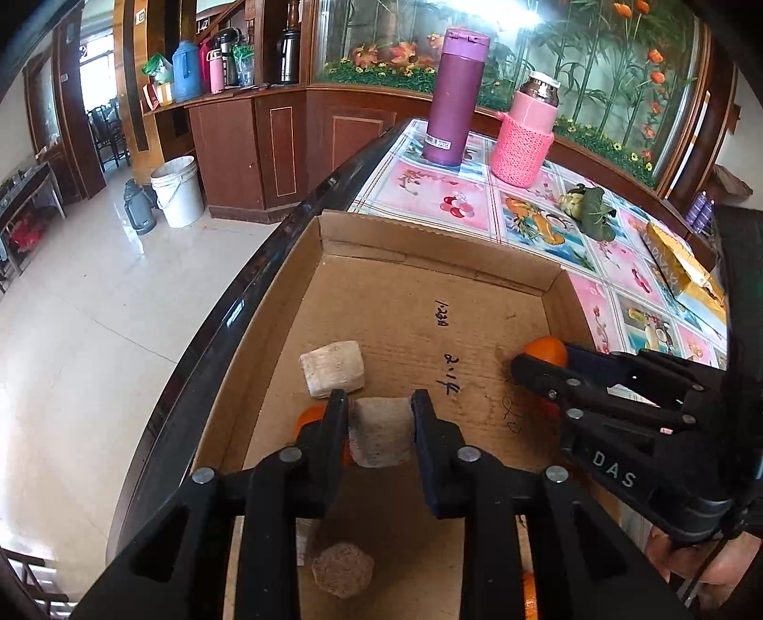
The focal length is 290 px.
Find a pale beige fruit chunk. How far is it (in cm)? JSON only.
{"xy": [332, 366], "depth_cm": 14.3}
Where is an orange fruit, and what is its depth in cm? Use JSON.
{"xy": [314, 409], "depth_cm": 13.3}
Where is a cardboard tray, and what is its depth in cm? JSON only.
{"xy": [369, 281], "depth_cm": 21.6}
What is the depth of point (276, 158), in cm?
119.5
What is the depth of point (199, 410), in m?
0.15
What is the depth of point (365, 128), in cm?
109.4
